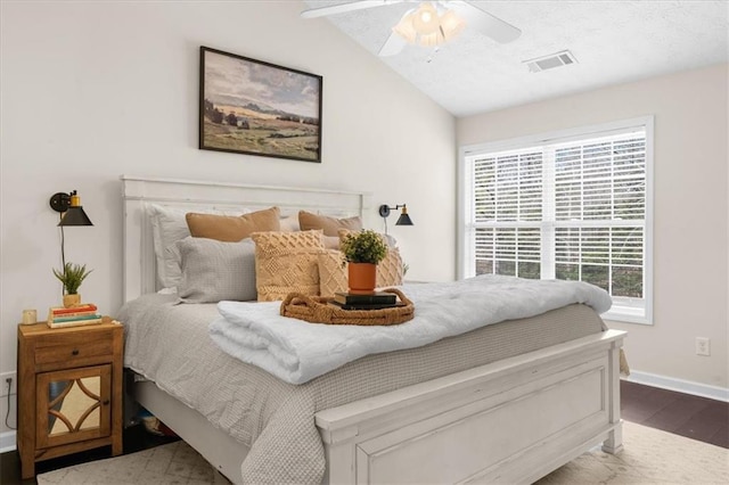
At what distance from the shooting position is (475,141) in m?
4.90

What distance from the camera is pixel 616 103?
13.0ft

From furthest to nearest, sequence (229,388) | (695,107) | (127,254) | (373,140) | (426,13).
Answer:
(373,140) → (695,107) → (127,254) → (426,13) → (229,388)

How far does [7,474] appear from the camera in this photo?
7.80 feet

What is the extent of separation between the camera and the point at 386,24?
151 inches

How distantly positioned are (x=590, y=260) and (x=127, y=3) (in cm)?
376

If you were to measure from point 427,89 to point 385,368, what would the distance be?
11.7 feet

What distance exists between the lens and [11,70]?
2684 mm

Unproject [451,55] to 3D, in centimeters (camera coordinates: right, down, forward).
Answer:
(68, -146, 402)

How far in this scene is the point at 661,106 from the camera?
372 centimetres

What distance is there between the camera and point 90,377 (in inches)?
97.0

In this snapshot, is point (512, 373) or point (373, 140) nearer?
point (512, 373)

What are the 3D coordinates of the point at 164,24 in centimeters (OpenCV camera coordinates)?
(-125, -136, 321)

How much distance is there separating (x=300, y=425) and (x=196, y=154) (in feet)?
8.07

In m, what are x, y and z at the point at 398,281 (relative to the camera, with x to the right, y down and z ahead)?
(0.20, 0.23, 3.05)

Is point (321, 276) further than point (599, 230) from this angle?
No

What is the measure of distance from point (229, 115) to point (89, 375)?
1.84 meters

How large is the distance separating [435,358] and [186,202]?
2115mm

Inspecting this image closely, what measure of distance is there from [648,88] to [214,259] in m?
3.31

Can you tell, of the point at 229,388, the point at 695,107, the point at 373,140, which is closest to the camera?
the point at 229,388

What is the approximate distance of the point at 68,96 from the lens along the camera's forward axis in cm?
287

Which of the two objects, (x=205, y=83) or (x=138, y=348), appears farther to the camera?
(x=205, y=83)

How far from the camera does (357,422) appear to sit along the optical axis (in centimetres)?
138
